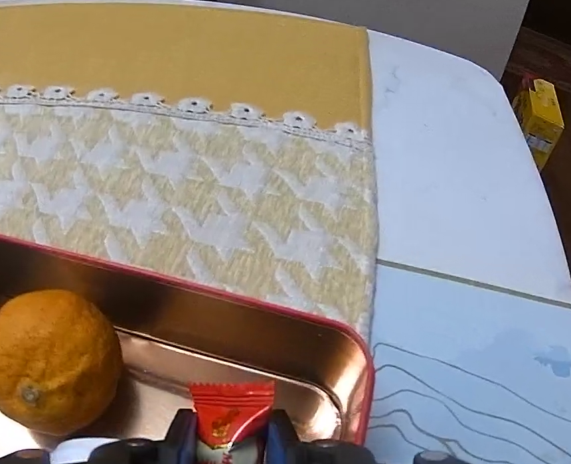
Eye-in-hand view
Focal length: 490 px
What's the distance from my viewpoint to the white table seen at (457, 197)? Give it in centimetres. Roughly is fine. 30 centimetres or so.
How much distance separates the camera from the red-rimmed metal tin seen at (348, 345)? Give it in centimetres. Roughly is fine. The depth is 15 centimetres.
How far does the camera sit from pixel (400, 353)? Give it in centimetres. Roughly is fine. The depth is 22 centimetres.
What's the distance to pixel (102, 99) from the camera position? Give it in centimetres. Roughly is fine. It's 33 centimetres away.
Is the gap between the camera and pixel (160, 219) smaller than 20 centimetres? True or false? false
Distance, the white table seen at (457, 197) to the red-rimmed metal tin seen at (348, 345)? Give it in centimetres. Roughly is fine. The distance is about 18 centimetres.
